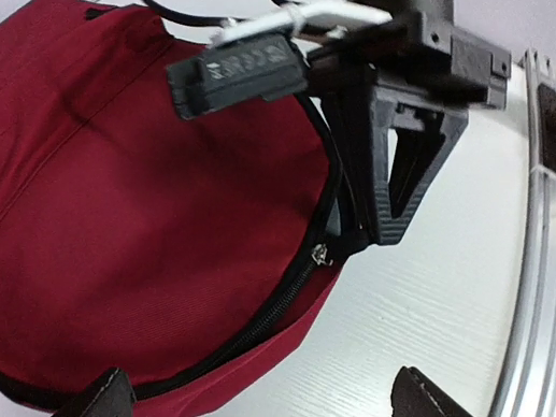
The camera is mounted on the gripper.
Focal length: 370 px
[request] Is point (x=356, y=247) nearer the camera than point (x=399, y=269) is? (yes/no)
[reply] yes
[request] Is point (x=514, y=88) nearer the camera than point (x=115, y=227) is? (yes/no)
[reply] no
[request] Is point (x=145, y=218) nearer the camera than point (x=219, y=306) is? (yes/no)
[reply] no
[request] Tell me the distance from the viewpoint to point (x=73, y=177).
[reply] 205 millimetres
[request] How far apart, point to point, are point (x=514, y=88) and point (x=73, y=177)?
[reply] 602 millimetres
